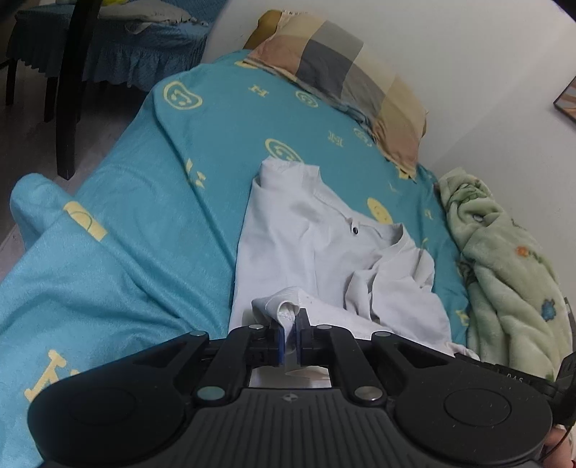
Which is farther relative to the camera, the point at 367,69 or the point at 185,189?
the point at 367,69

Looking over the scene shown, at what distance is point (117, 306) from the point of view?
0.471 feet

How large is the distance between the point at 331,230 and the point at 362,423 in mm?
271

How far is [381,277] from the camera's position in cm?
30.1

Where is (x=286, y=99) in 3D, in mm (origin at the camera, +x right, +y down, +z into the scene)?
(-13, -363, 569)

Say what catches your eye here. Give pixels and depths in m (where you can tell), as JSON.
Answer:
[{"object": "white shirt", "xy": [310, 245], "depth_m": 0.270}, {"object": "teal bedsheet", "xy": [151, 223], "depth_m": 0.212}, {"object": "dark table leg", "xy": [72, 90]}, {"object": "pale green fleece blanket", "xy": [504, 259], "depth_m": 0.471}, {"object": "checked pillow", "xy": [346, 76], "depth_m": 0.732}]

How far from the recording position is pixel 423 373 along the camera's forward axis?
0.064 m

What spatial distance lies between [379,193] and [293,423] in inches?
21.29

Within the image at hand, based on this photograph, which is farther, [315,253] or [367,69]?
[367,69]

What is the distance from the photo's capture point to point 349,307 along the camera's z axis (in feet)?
0.874

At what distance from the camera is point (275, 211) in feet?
0.851

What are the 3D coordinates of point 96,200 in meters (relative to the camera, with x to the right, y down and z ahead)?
(-0.184, -0.048, 0.201)

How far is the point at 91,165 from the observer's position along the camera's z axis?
0.634 meters

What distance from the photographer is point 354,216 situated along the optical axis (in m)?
0.388

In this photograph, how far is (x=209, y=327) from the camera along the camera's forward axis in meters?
0.178

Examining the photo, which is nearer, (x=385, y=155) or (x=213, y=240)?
(x=213, y=240)

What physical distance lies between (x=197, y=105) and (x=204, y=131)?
0.088 m

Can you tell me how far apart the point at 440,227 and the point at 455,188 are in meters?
0.210
